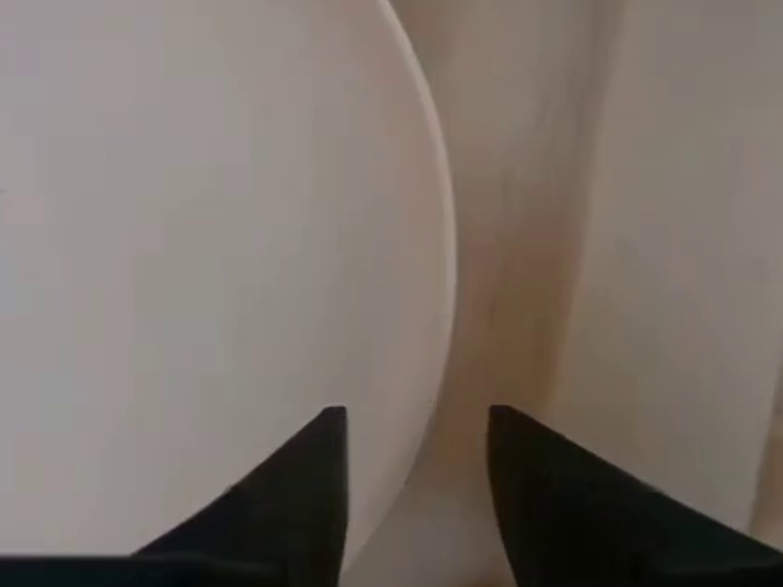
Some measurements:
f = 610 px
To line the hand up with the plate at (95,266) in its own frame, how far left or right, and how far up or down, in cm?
left: 6.6, then up: 2.4
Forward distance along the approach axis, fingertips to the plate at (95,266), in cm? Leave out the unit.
2.2
